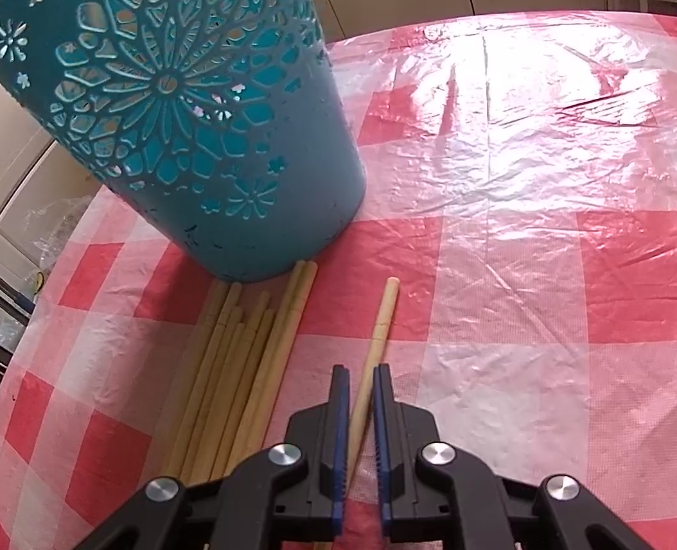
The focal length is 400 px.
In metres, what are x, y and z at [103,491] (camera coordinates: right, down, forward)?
(-0.114, 0.101, 0.142)

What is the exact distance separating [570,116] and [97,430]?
0.29 meters

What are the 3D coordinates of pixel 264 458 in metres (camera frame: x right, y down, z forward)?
(-0.016, 0.039, 0.077)

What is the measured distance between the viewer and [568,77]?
18.0 centimetres

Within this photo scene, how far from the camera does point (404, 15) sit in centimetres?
88.9

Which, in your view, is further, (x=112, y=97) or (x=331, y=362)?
(x=331, y=362)

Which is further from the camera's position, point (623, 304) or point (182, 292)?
point (182, 292)

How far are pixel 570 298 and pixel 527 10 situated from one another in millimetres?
1030

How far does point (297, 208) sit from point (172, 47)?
0.264ft

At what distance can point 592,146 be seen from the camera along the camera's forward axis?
149 mm

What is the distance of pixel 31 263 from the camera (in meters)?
0.81

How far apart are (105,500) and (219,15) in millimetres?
200

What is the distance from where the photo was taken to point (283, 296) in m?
0.17

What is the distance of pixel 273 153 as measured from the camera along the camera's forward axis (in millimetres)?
133

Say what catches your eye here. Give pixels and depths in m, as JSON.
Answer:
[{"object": "red-and-white checked plastic cloth", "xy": [588, 270], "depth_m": 0.120}, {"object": "basket", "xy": [184, 122], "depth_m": 0.110}]

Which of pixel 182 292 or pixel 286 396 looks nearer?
pixel 286 396

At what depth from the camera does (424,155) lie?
185 millimetres

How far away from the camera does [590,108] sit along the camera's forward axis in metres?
0.16
